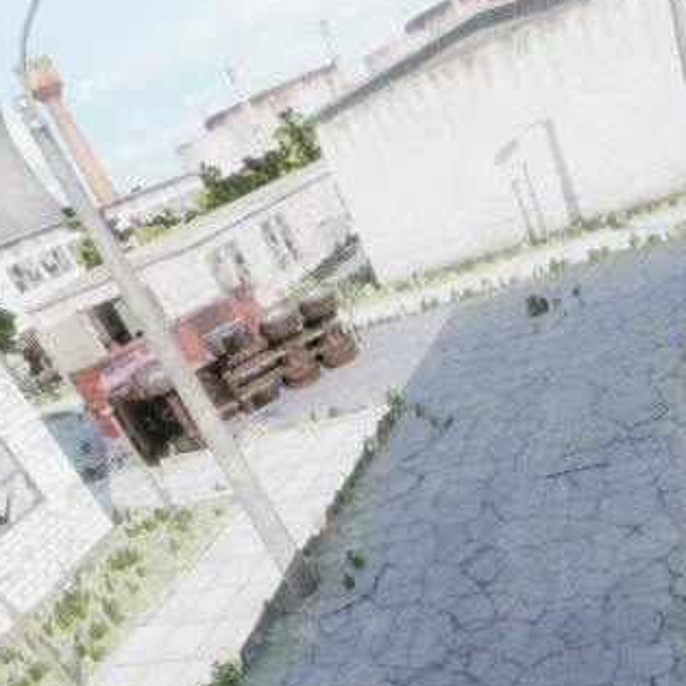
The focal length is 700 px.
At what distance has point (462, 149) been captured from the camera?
29.6m

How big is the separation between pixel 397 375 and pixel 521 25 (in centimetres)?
1465

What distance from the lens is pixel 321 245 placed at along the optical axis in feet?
165

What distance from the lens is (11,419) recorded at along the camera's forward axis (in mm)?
18756

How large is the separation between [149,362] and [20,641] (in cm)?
987

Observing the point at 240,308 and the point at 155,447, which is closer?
the point at 155,447

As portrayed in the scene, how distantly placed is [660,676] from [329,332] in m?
18.6

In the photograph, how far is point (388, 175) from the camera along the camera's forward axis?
31.3 meters

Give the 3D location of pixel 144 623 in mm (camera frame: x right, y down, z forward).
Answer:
(-4052, 5846, 14316)

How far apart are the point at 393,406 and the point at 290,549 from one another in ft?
25.2

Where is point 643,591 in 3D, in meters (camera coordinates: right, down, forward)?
(4.23, 3.49, 9.02)

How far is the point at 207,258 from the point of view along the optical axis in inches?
1754

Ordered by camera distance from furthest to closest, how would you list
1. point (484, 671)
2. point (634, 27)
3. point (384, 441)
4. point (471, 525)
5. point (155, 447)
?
point (634, 27)
point (155, 447)
point (384, 441)
point (471, 525)
point (484, 671)

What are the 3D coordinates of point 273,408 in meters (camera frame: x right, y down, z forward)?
(-2.28, 2.33, 24.14)

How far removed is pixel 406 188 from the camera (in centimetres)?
3120

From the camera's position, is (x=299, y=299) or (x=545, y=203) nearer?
(x=299, y=299)

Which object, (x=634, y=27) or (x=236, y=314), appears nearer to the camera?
(x=634, y=27)

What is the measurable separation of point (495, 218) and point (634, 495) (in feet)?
67.9

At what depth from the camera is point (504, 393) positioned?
56.5ft

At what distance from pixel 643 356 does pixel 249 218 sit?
31274 mm

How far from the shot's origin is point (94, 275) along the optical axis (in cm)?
4077

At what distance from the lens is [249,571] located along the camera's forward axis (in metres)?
14.4

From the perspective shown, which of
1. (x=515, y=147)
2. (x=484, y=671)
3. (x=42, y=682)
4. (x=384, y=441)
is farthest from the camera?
(x=515, y=147)
